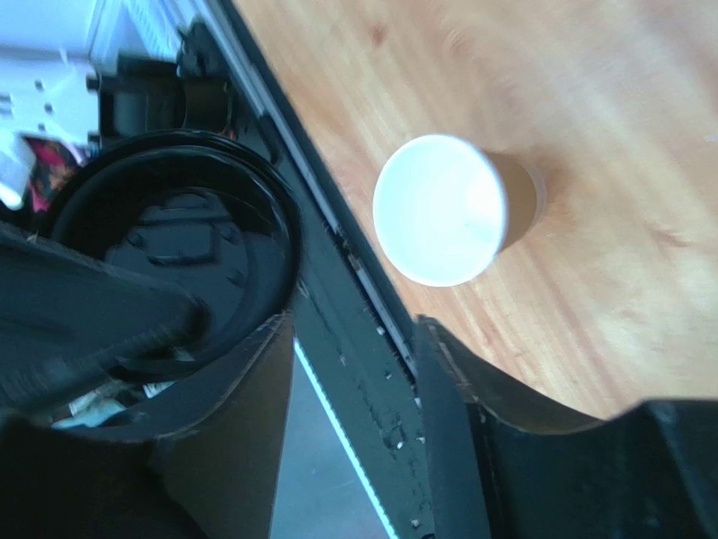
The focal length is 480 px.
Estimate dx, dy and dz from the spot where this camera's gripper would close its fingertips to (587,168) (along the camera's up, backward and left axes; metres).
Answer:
(0.081, -0.161, -0.149)

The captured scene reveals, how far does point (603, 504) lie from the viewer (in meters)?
0.04

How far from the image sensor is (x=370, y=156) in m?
0.43

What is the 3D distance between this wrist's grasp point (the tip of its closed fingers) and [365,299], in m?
0.32

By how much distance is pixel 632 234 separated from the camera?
301mm

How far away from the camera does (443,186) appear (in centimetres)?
36.6

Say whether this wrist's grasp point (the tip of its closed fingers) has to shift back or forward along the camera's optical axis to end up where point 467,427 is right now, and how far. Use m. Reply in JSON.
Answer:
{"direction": "back", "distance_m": 0.068}

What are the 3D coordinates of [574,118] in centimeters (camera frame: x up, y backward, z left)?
(9.7, -31.0, -13.8)

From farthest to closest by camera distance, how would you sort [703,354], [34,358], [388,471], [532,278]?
[388,471]
[532,278]
[703,354]
[34,358]

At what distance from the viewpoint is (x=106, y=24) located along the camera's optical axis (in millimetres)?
694

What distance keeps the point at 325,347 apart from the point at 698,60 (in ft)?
1.26

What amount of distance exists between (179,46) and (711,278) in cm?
58.0

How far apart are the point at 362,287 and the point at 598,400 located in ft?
0.73

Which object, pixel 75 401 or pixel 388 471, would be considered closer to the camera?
pixel 75 401

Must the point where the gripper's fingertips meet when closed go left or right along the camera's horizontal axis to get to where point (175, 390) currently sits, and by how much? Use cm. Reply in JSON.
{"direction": "left", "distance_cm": 3.2}

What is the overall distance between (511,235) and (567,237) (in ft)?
0.22

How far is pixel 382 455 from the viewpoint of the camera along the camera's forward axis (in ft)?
1.59

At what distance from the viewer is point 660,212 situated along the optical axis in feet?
0.95

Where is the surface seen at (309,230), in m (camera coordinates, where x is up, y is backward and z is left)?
(0.040, -0.497, 0.051)

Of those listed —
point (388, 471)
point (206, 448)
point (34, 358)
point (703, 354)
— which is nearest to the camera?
point (206, 448)

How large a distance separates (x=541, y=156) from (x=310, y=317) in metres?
0.29

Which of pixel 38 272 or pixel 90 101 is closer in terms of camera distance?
pixel 38 272

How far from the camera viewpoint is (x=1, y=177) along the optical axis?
0.72 m

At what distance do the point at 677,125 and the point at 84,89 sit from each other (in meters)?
0.45

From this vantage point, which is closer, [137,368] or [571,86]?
[137,368]

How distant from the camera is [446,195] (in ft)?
1.23

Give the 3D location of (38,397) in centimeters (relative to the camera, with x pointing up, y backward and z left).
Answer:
(-3.6, -13.3, 9.0)
